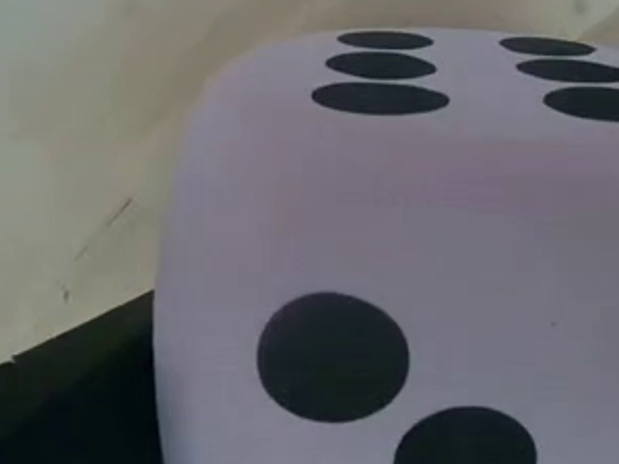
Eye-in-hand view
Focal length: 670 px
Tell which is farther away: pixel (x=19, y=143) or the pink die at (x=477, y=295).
pixel (x=19, y=143)

